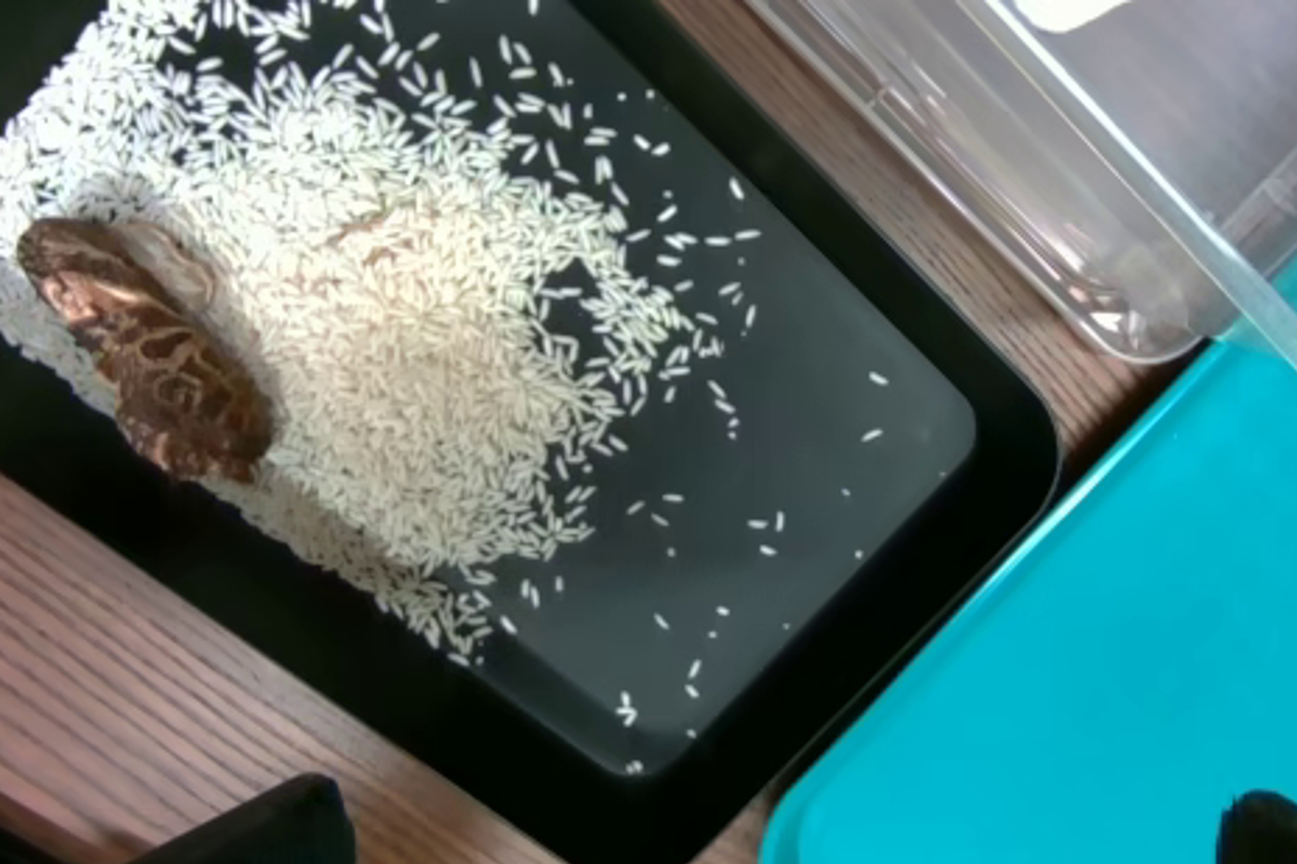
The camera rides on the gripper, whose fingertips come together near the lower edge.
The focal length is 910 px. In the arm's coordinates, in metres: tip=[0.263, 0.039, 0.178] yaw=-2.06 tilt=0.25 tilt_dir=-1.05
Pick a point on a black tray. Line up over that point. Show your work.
Black tray: at (621, 795)
Spot straight below the gripper: (704, 468)
Gap right in the image: about -0.029 m
Gap up in the image: about -0.108 m
Image right, in the arm's axes = (cos(yaw), sin(yaw)) = (cos(-2.06), sin(-2.06)) = (-0.470, -0.883)
Image up, in the arm's axes = (-sin(yaw), cos(yaw)) = (0.883, -0.470)
Move = gap right * image right + gap up * image up = -0.029 * (-0.470, -0.883) + (-0.108) * (0.883, -0.470) = (-0.082, 0.076) m
New position = tip + move = (0.263, 0.039) + (-0.082, 0.076) = (0.181, 0.115) m
Distance to move = sqrt((-0.082)^2 + 0.076^2) = 0.112 m
Lined up to begin with (within 0.02 m)? 0.112 >= 0.02, so no
